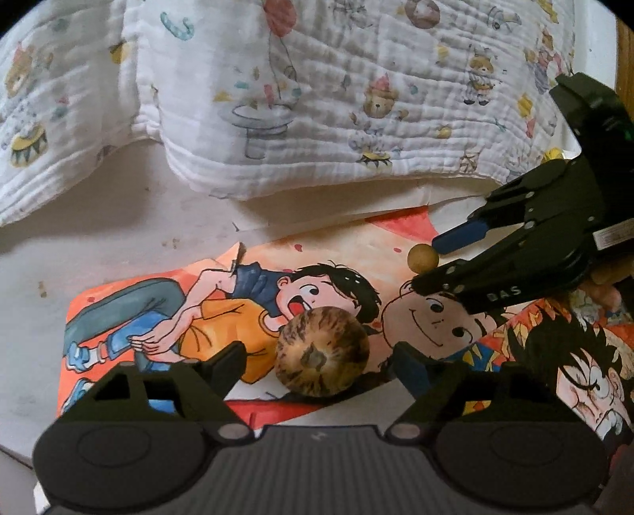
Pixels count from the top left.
(1) Which is farther from the spot the photo was taken from, the cartoon poster at (159, 301) or the mottled brown fruit at (322, 351)?
Solution: The cartoon poster
(2) Which is farther from the spot the photo was taken from, the surface at (262, 189) or the surface at (350, 185)?
Solution: The surface at (350, 185)
(3) Which is farther from the spot the photo was taken from, the surface at (87, 167) or the surface at (528, 144)?
Solution: The surface at (528, 144)
(4) Which is farther from the spot the photo was taken from, the surface at (192, 210) or the surface at (295, 105)?
Solution: The surface at (192, 210)
(5) What's the distance from my viewpoint to the surface at (426, 226)?
Solution: 11.8 inches
